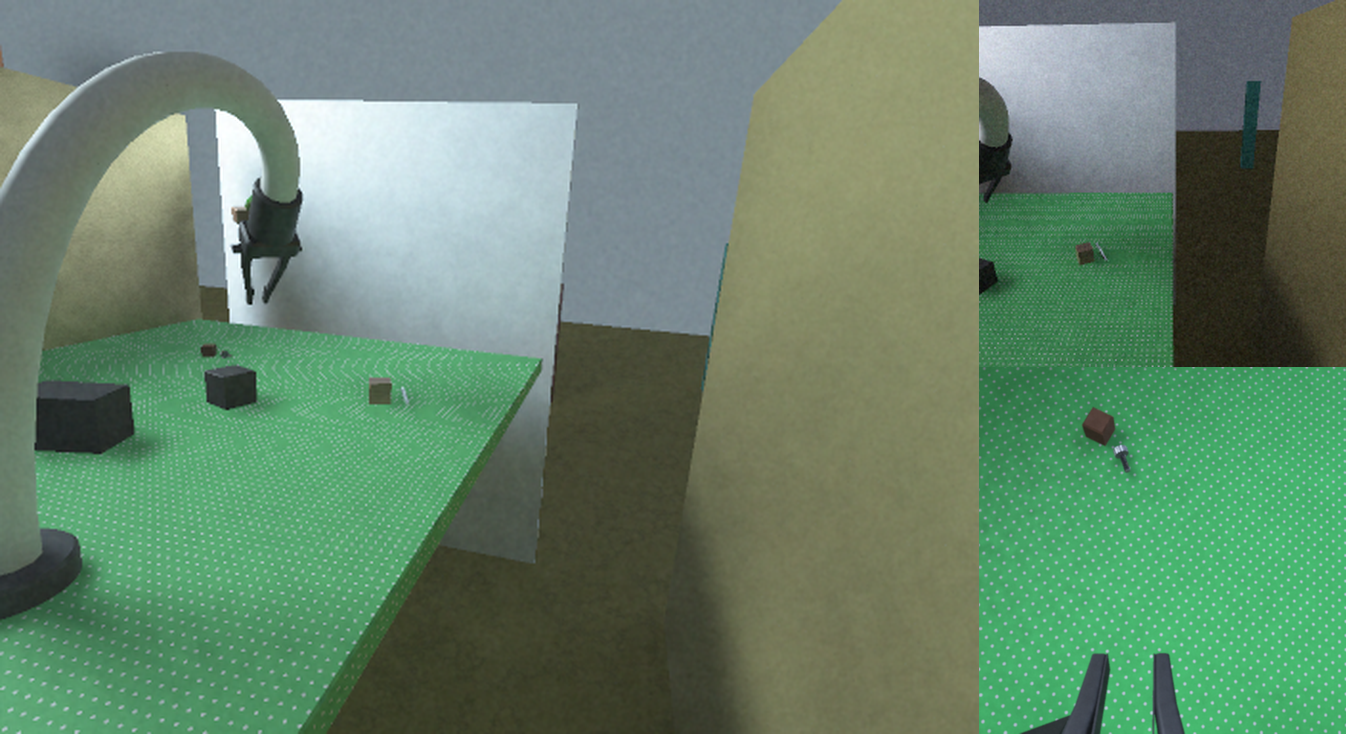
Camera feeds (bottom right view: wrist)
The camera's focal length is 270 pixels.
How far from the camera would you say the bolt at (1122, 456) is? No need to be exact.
263 mm.
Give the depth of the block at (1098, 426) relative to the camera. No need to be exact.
254 mm.
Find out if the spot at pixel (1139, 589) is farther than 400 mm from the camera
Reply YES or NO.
NO.
